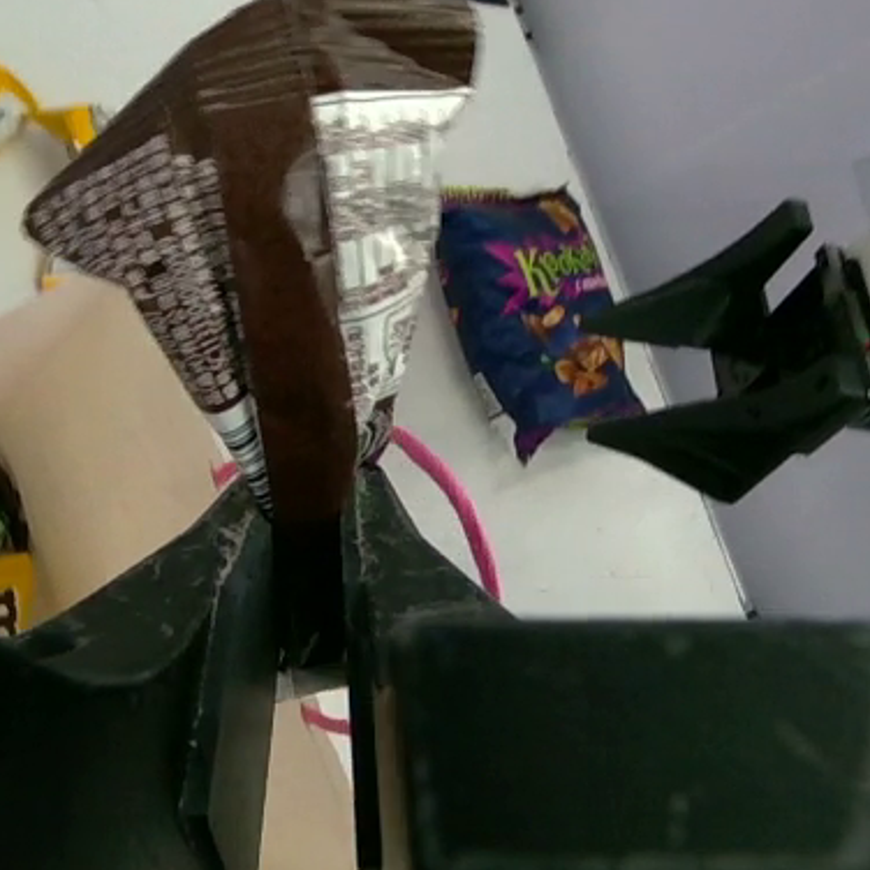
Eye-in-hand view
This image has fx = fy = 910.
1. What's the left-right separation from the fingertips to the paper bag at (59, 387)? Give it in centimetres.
Left 10.2 cm
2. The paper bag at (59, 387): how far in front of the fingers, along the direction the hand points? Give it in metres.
Around 0.126 m
